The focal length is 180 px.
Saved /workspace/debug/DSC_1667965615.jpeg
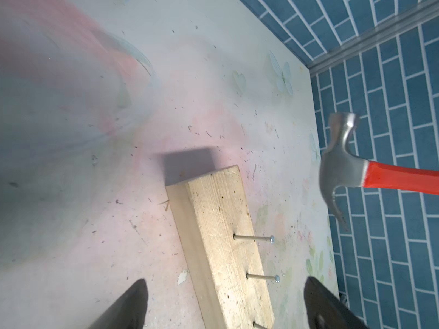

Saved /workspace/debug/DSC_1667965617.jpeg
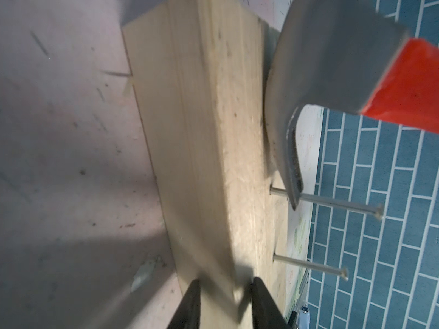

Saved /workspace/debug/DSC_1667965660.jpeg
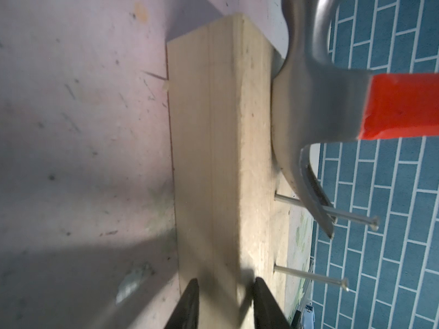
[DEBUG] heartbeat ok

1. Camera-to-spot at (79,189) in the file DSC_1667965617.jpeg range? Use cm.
6.3 cm
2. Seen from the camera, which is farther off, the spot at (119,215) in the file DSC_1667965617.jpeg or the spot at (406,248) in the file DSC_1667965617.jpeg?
the spot at (406,248) in the file DSC_1667965617.jpeg
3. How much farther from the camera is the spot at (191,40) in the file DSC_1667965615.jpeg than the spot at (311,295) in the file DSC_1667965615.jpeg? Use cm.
17.4 cm
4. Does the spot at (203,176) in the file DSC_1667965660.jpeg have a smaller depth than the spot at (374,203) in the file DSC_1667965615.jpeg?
yes
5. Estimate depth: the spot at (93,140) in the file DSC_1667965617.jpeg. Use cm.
6.5 cm
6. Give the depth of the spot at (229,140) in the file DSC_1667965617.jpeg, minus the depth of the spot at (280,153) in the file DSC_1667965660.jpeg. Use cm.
-3.2 cm
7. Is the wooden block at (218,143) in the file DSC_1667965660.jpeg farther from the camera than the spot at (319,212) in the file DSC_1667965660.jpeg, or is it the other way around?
the spot at (319,212) in the file DSC_1667965660.jpeg
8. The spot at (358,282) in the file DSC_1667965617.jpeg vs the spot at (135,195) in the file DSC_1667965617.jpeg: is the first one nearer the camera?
no
